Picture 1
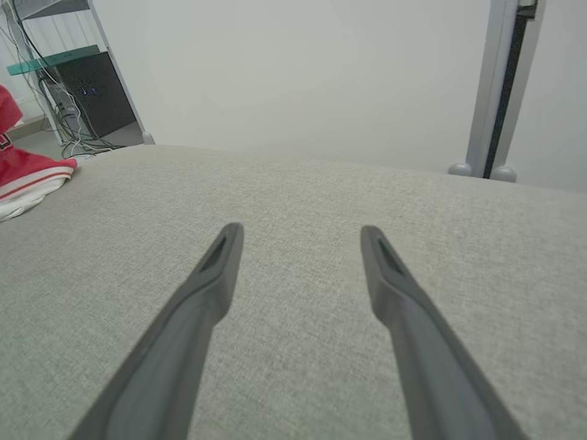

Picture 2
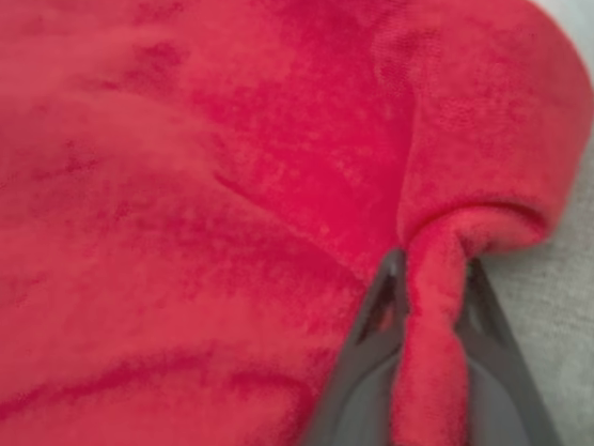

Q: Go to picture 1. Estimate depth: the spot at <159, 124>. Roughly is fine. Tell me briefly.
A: About 95 cm from the camera.
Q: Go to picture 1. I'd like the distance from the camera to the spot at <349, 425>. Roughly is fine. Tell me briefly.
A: Approximately 12 cm.
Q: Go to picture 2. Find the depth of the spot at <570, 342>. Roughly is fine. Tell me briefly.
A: 8 cm or so.
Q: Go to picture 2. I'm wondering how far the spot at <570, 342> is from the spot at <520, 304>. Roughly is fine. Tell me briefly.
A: Estimated: 1 cm.
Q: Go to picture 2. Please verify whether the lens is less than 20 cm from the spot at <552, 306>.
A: yep
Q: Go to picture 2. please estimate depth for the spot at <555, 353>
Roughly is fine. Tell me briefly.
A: It's roughly 8 cm from the lens.
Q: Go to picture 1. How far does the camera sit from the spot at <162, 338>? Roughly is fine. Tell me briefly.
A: Somewhere near 7 cm.
